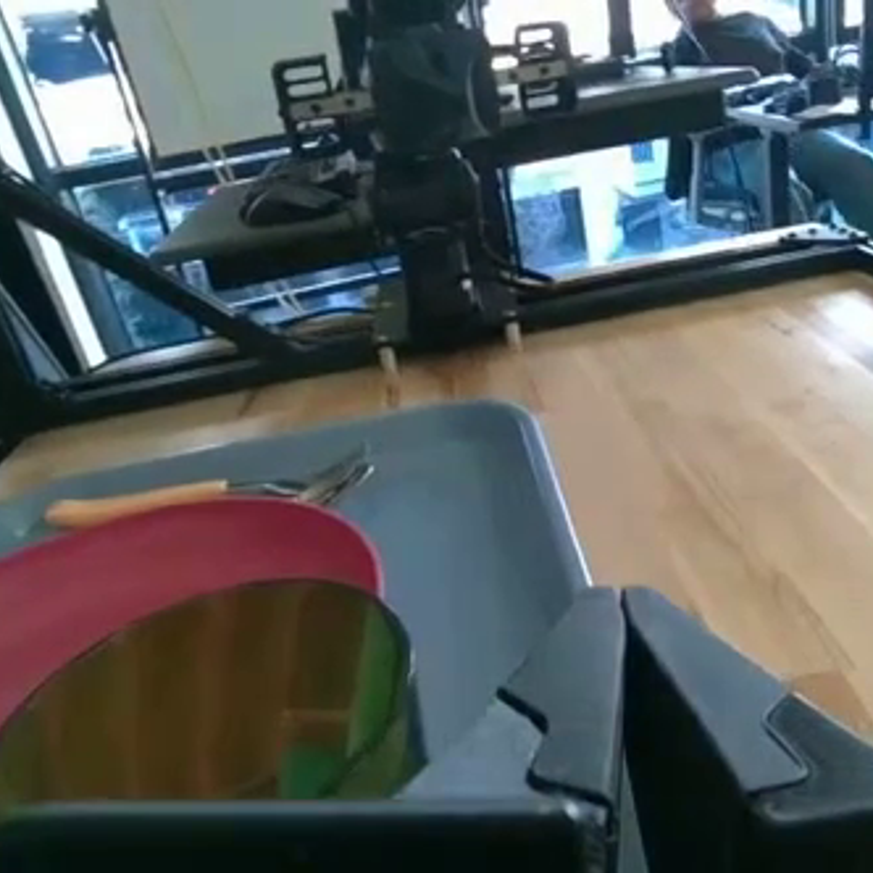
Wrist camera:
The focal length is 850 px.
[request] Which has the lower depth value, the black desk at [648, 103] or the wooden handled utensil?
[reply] The closer one is the wooden handled utensil.
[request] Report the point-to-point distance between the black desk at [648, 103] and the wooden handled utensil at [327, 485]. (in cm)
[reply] 78.0 cm
